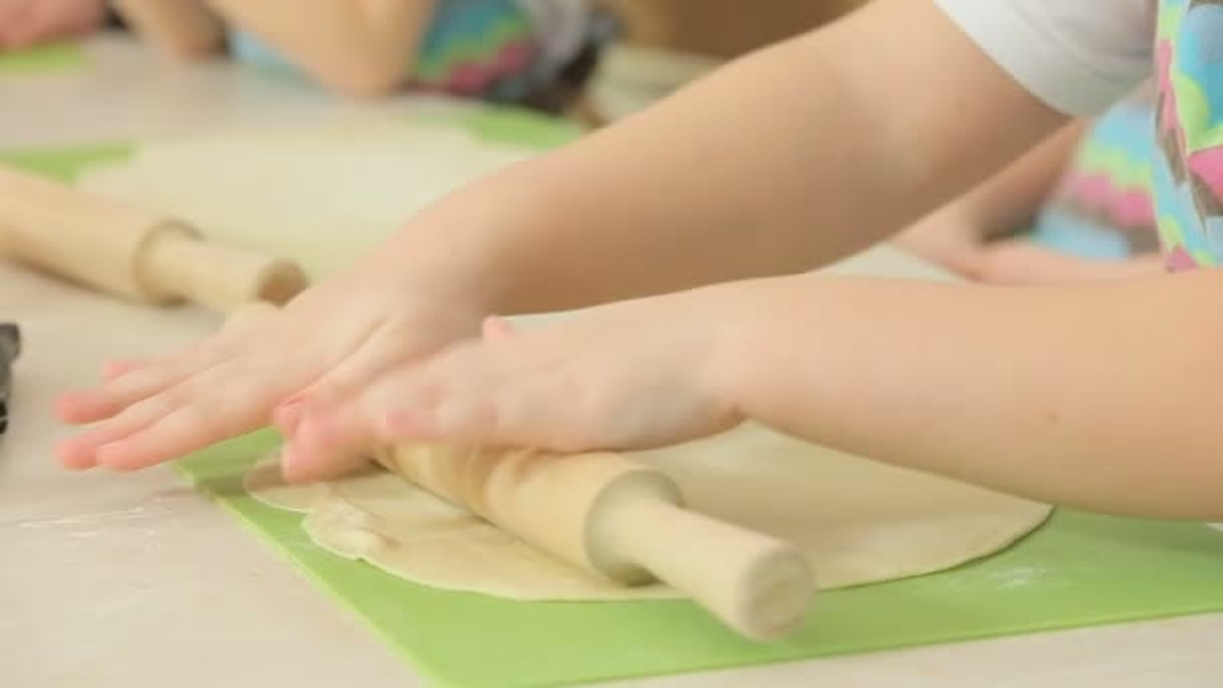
The physical length of the rolled dough at (713,479) comes to roughly twenty-eight centimetres.
The wooden rolling pin at (612,522) is roughly four centimetres across.
Comparing the rolled dough at (713,479) with the rolling pin handle at (703,562), the nearer to the camera is the rolling pin handle.
The camera is separated from the wooden rolling pin at (612,522) by ninety-six centimetres.
